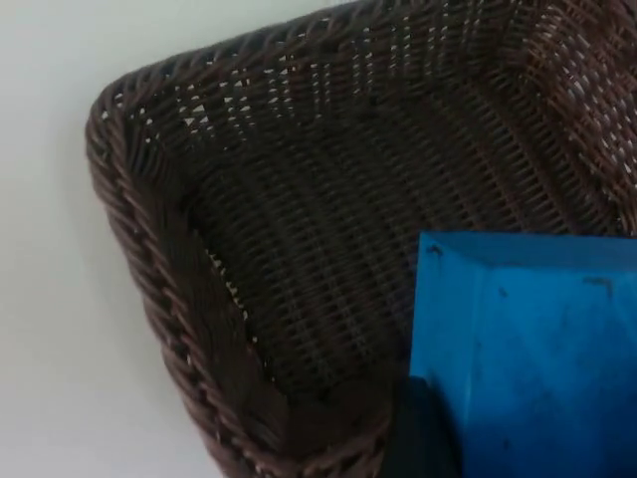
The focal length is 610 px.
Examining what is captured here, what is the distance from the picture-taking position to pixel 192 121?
293 mm

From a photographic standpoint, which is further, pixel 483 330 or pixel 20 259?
pixel 20 259

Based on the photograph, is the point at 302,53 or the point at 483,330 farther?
the point at 302,53

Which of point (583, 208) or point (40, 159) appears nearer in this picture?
point (40, 159)

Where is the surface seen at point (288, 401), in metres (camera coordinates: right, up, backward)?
(-0.016, -0.071, -0.289)

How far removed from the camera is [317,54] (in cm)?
29.7

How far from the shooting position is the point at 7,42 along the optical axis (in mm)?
338

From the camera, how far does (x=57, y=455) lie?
0.933 ft

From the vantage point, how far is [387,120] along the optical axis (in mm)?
348

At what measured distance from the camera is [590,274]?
0.307 ft

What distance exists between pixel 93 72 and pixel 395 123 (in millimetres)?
171

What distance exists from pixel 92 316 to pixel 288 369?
0.10m

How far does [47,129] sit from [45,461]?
0.17m

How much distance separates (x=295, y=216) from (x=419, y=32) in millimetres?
115

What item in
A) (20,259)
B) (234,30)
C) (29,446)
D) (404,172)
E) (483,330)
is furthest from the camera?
(234,30)

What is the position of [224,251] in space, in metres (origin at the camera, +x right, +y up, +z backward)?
(-0.049, -0.001, -0.307)

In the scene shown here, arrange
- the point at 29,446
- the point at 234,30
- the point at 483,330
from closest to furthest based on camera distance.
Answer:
the point at 483,330
the point at 29,446
the point at 234,30

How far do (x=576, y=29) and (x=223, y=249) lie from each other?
23.1cm

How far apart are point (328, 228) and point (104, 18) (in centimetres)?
17.9

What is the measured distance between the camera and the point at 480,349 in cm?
9.5

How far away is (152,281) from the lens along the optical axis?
0.24 meters

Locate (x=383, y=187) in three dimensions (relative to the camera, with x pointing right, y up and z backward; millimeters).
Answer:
(33, 34, -332)

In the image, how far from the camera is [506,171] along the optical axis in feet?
1.14
